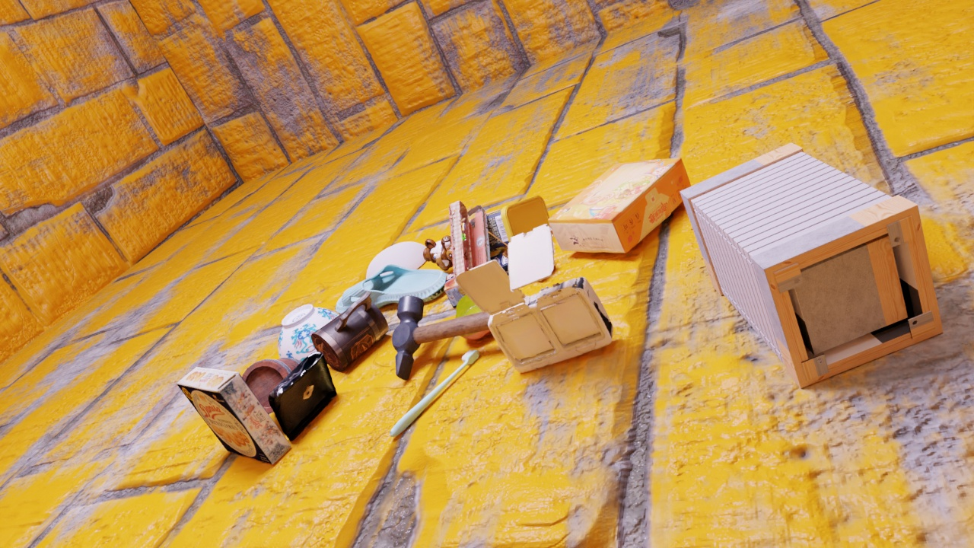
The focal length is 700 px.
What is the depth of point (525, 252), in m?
1.16
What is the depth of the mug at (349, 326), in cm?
118.0
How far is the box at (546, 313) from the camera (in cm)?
87.1
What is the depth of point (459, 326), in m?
0.97
